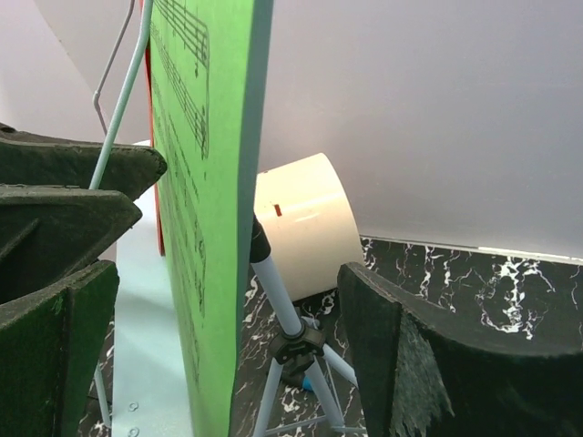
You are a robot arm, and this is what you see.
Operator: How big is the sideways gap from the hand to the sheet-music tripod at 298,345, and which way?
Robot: About 6.1 cm right, I think.
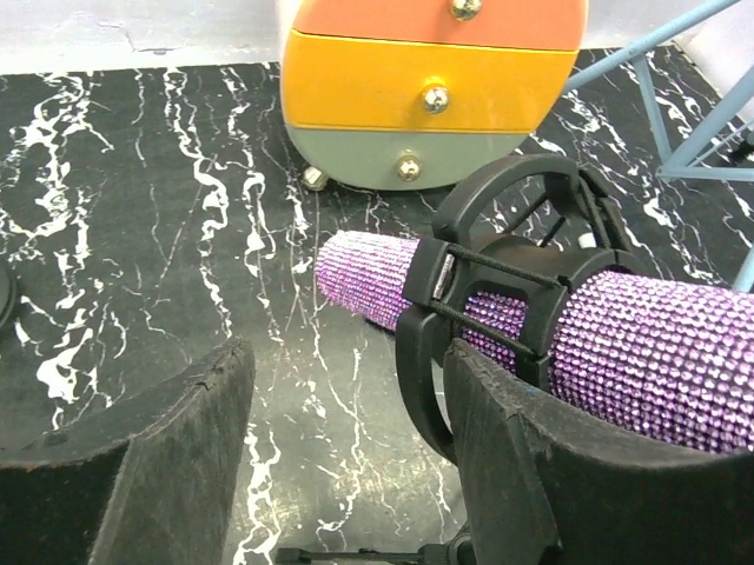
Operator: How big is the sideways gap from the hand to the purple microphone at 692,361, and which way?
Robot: About 7.4 cm right, I think.
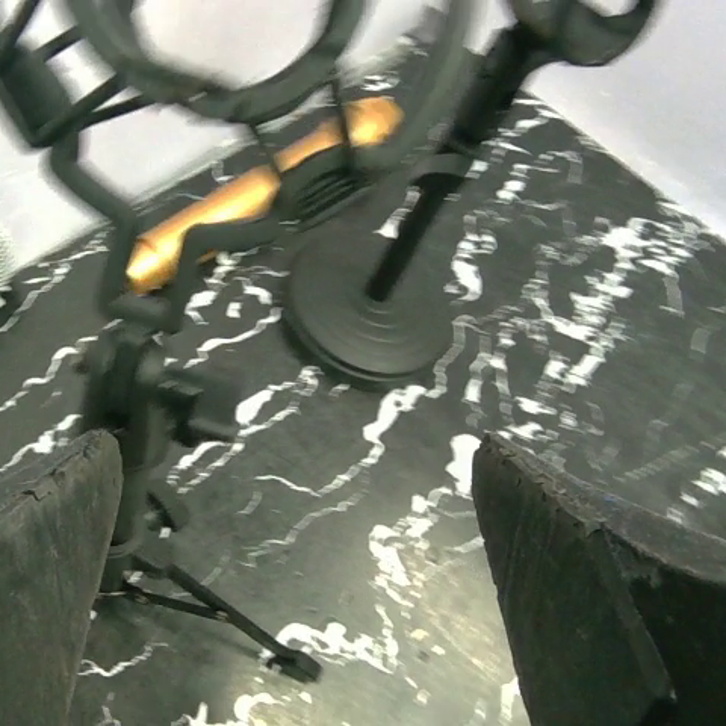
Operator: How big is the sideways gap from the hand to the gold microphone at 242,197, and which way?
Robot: About 3.5 cm left, I think.
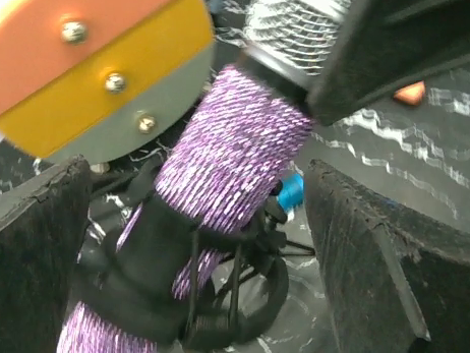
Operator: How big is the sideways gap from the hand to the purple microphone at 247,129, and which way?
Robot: About 1.7 cm right, I think.
